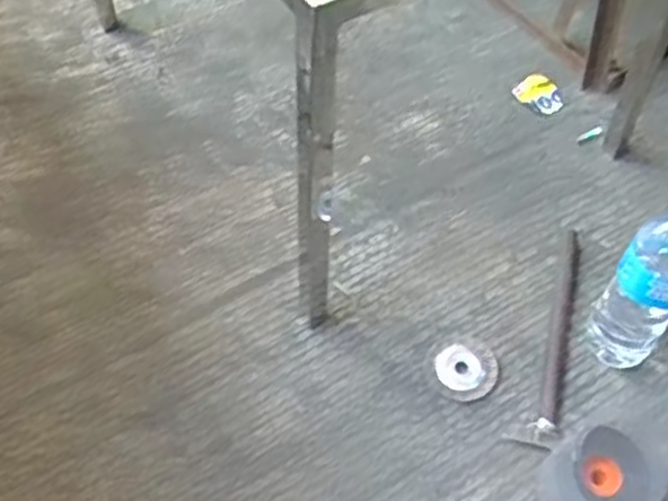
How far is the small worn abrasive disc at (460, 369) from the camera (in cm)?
97.6
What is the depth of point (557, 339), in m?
1.00
